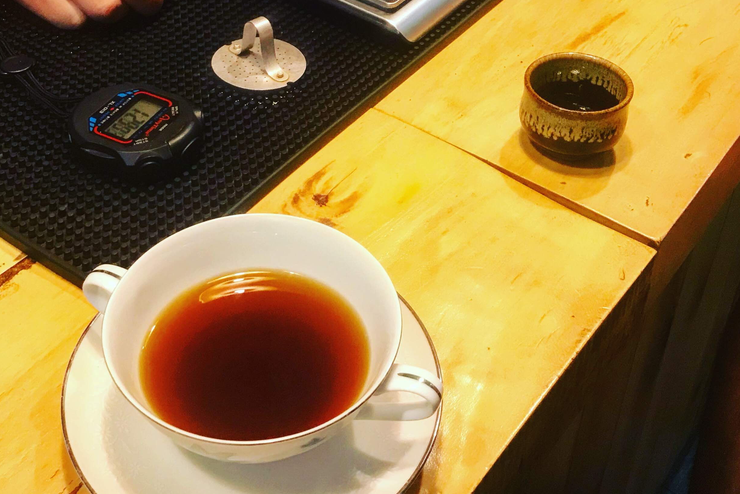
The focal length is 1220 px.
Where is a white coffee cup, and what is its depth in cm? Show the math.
Location: (256, 253)
Opposite edges: (87, 280), (442, 383)
Size in pixels = √((442 - 87)² + (383 - 280)²) = 370 px
True size ≈ 15.6 cm
Depth = focal length · true size / size in pixels = 1220 · 15.6 / 370 = 51.4 cm
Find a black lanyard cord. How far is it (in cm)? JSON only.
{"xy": [13, 58], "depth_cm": 68.3}
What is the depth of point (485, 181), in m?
0.619
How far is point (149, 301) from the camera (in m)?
0.517
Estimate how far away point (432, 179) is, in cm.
62.1
